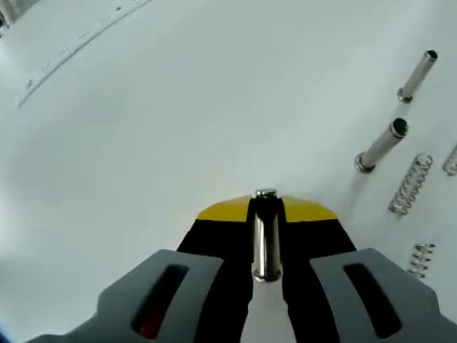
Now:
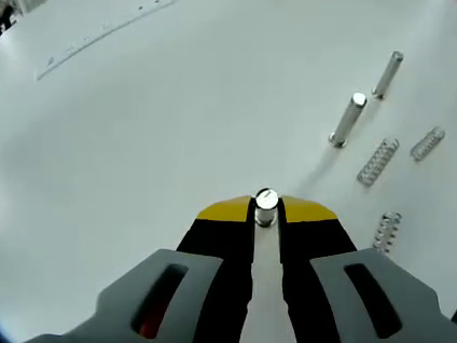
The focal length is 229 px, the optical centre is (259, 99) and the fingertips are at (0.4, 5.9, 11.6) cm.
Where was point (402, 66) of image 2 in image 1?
[435, 64]
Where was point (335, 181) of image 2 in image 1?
[364, 215]
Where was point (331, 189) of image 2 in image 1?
[358, 217]
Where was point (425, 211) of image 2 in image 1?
out of view
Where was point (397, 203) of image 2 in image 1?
[430, 229]
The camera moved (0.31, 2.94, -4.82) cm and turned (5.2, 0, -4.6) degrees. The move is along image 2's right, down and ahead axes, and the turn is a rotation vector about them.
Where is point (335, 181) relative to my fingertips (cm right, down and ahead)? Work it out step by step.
Same point in image 1: (364, 215)
Lens distortion: too large to triangulate
Depth by eye ≈ 17.0 cm
Right of the camera ≈ 6.2 cm
Down from the camera ≈ 6.7 cm
From the fingertips = (right, down, depth) - fingertips = (6.2, 6.7, 17.0) - (0.4, 5.9, 11.6) = (5.8, 0.8, 5.4) cm
Between the fingers? no
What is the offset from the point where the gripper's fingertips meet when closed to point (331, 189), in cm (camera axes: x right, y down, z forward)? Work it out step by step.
Same point in image 1: (358, 217)
Lens distortion: too large to triangulate
Depth by eye ≈ 16.6 cm
Right of the camera ≈ 5.7 cm
Down from the camera ≈ 7.2 cm
From the fingertips = (right, down, depth) - fingertips = (5.7, 7.2, 16.6) - (0.4, 5.9, 11.6) = (5.3, 1.3, 5.0) cm
Between the fingers? no
